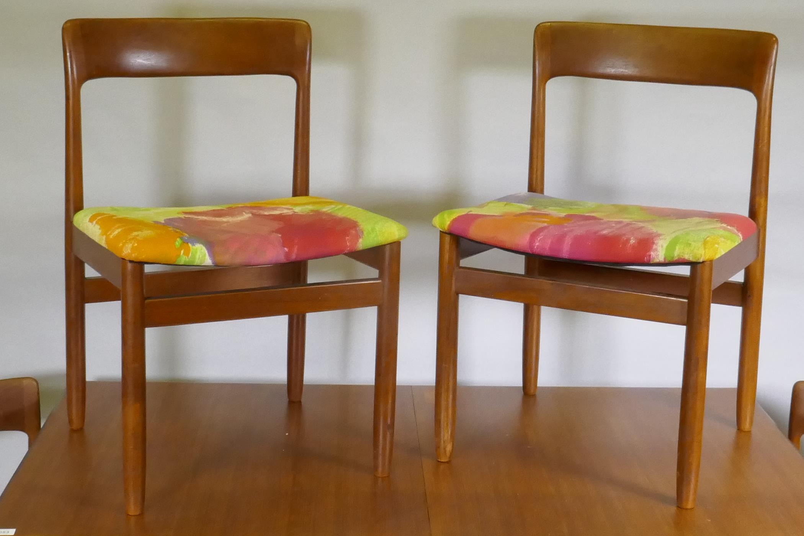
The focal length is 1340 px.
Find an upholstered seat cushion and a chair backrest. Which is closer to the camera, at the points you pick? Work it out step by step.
Upholstered seat cushion: at (239, 232), depth ≈ 223.7 cm
Chair backrest: at (182, 59), depth ≈ 257.7 cm
Comparison: 223.7 < 257.7
Answer: upholstered seat cushion
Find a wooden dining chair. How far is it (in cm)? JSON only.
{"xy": [214, 231], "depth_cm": 224.4}
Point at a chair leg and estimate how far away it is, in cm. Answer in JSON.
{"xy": [133, 387], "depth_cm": 220.2}
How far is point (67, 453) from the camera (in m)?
2.52
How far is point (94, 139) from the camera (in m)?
2.87
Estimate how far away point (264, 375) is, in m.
3.03
